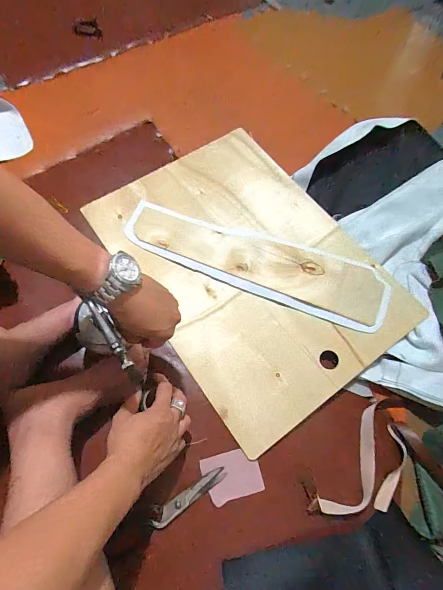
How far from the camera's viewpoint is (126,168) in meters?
0.737

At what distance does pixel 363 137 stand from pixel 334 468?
0.673 meters

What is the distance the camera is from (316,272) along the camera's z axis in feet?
2.006

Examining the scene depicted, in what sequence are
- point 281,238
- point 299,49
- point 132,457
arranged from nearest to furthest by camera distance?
point 132,457
point 281,238
point 299,49

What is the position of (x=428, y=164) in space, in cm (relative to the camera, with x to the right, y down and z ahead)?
(48.6, -30.6, 73.8)

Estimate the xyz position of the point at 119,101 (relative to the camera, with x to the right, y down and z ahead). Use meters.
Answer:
(-0.350, -0.664, 1.083)

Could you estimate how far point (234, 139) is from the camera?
0.726 m

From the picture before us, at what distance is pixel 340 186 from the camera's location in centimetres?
73.8

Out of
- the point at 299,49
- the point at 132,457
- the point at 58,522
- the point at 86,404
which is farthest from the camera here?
the point at 299,49

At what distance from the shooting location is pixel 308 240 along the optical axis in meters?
0.644

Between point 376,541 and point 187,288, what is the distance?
51.5cm

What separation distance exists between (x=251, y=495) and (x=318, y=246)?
46.5 cm

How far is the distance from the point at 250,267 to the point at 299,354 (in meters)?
0.188

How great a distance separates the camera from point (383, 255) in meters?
0.633

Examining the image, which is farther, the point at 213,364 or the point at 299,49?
the point at 299,49

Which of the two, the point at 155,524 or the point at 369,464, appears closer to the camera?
the point at 155,524

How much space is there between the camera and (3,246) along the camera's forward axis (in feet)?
1.030

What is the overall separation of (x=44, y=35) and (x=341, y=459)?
1238mm

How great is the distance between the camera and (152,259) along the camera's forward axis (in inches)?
25.08

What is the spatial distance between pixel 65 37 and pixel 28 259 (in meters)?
0.834

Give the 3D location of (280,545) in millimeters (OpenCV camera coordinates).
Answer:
(91, 387, 487)

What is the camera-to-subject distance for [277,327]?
589mm

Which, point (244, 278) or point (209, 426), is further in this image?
point (244, 278)
